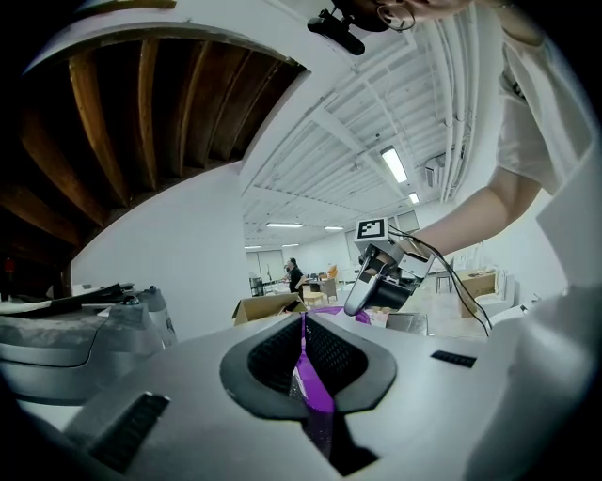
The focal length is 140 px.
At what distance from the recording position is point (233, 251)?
1.47 meters

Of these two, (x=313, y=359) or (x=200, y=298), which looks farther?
(x=200, y=298)

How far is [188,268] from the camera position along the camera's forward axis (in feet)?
3.57

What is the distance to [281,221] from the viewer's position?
13.147 feet

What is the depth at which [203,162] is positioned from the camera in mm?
1135

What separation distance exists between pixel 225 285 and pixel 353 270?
15.749 ft

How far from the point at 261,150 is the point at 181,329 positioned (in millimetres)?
1942

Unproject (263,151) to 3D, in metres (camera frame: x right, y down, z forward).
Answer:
(-0.405, -0.996, 1.369)

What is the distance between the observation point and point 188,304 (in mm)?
1030

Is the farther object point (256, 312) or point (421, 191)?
point (421, 191)

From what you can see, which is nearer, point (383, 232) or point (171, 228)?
point (383, 232)

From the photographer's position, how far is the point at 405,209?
4201 millimetres

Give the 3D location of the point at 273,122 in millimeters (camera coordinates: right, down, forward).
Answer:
(-246, -1071, 1027)

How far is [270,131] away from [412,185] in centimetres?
360.1

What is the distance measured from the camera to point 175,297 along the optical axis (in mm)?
956

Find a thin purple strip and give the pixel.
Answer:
(315, 386)

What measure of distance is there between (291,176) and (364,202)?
8.298 feet

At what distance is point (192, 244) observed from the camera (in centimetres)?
114.5
